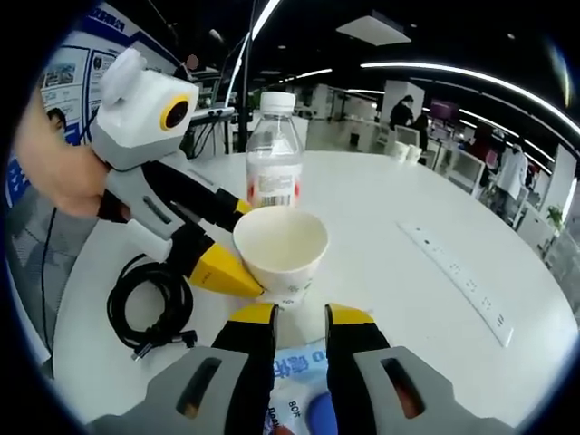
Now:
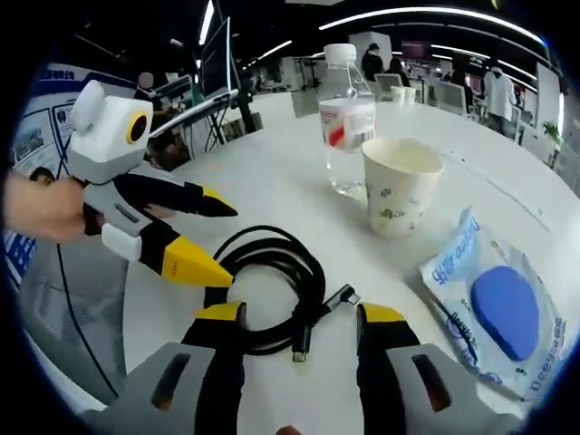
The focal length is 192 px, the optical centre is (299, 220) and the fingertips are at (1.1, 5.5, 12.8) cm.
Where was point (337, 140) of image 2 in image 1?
[251, 197]
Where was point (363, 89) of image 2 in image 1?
[287, 148]
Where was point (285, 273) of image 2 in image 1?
[160, 292]
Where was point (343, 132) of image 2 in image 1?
[253, 191]
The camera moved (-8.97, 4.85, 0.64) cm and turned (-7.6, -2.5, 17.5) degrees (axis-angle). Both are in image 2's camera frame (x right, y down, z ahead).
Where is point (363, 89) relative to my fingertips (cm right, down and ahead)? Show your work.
Same point in image 1: (287, 148)
Lens distortion: too large to triangulate
Depth by eye ≈ 14.9 cm
Right of the camera ≈ 6.4 cm
Down from the camera ≈ -13.1 cm
From the fingertips = (right, down, depth) − fingertips = (6.4, -13.1, 14.9) − (1.1, 5.5, 12.8) = (5.3, -18.6, 2.1) cm
Would closing now pinch that exact spot? no
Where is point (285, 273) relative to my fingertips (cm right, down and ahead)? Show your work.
Same point in image 1: (160, 292)
Lens distortion: too large to triangulate
Depth by eye ≈ 15.6 cm
Right of the camera = (x − centre x) × depth / focal length = (285 − 299) × 15.6 / 192 = -1.1 cm
Down from the camera = (y − centre y) × depth / focal length = (273 − 220) × 15.6 / 192 = 4.3 cm
From the fingertips = (right, down, depth) − fingertips = (-1.1, 4.3, 15.6) − (1.1, 5.5, 12.8) = (-2.2, -1.2, 2.8) cm
Would closing now pinch that exact spot? no
